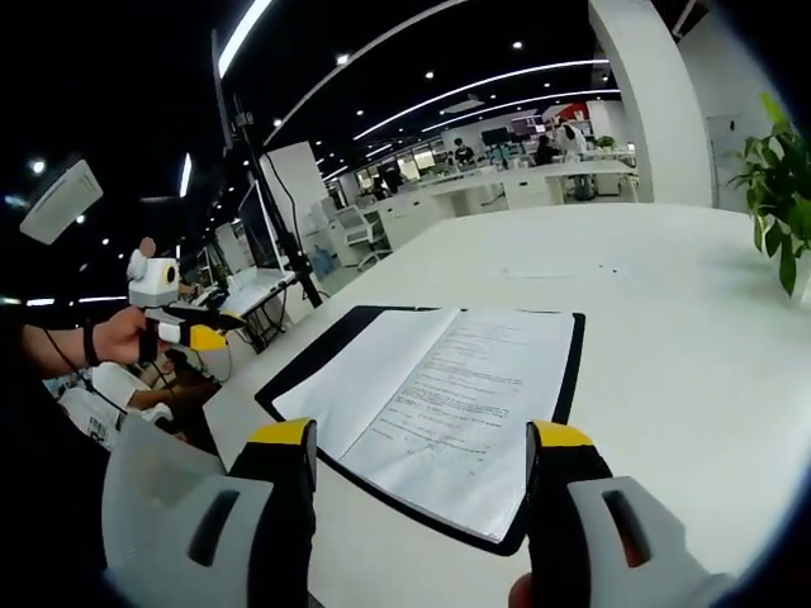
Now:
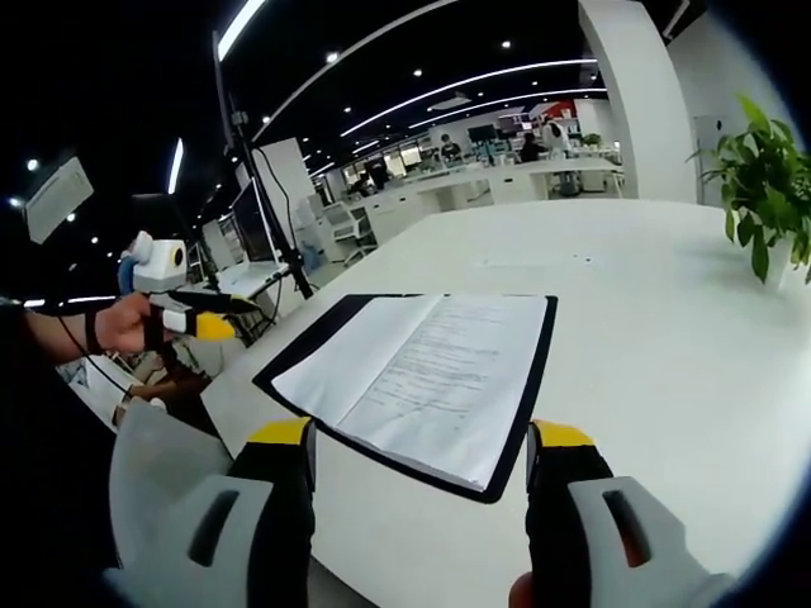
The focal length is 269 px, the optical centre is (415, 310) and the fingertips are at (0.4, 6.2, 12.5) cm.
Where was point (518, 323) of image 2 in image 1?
[543, 345]
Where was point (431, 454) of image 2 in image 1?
[443, 501]
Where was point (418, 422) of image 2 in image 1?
[430, 462]
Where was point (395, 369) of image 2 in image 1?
[405, 397]
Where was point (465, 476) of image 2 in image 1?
[481, 529]
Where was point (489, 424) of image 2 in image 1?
[509, 468]
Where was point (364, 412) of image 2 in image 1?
[369, 445]
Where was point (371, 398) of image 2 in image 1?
[378, 430]
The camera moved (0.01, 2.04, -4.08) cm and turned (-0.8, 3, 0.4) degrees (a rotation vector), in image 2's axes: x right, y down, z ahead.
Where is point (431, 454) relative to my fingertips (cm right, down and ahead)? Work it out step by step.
Match in image 1: (443, 501)
Lens distortion: too large to triangulate
Depth ~ 22.0 cm
Right of the camera ~ 1.4 cm
Down from the camera ~ 13.1 cm
Offset = (right, down, depth) - fingertips = (1.4, 13.1, 22.0) - (0.4, 6.2, 12.5) = (1.0, 6.9, 9.5) cm
Between the fingers? no
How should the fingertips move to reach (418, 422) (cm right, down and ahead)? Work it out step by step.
Match in image 1: (430, 462)
Lens distortion: too large to triangulate
Depth ~ 26.2 cm
Right of the camera ~ 0.3 cm
Down from the camera ~ 11.7 cm
Offset = (right, down, depth) - fingertips = (0.3, 11.7, 26.2) - (0.4, 6.2, 12.5) = (-0.1, 5.5, 13.7) cm
Between the fingers? no
